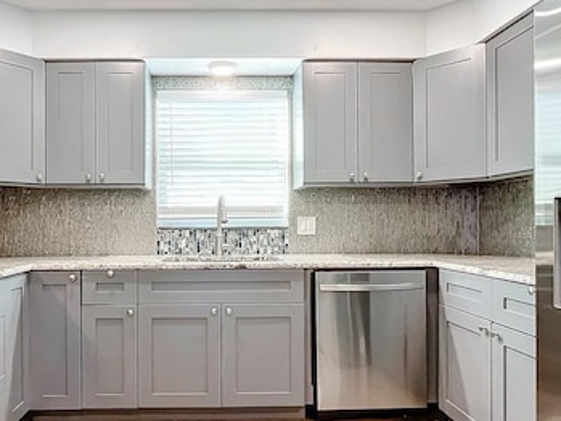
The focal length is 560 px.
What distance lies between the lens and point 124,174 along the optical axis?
11.2 feet

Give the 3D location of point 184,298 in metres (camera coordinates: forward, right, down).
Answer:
(3.10, -0.55, 0.49)

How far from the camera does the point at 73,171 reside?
338 centimetres

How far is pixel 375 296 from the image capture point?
320 cm

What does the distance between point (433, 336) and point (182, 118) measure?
216 centimetres

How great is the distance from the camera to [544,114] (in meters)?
1.71

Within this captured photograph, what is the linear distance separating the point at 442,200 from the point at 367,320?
121 centimetres

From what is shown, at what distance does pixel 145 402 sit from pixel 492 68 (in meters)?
2.69

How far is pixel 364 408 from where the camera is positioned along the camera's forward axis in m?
3.19

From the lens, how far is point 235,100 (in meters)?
3.95

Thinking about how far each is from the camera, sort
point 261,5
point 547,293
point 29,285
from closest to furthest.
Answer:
1. point 547,293
2. point 29,285
3. point 261,5

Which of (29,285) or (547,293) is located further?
(29,285)

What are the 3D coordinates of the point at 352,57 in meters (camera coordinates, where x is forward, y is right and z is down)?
(3.67, 0.44, -0.96)

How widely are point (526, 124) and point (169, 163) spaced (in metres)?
2.17

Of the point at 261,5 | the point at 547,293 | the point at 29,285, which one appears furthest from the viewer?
the point at 261,5

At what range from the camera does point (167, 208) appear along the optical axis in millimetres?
3831

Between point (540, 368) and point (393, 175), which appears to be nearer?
point (540, 368)

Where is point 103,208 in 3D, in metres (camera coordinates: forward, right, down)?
(3.71, -1.20, -0.02)

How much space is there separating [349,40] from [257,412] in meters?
2.35

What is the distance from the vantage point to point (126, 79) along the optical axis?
346 cm

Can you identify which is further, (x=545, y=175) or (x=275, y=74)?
(x=275, y=74)

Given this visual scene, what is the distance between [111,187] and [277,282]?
1212 millimetres

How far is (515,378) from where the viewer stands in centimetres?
247
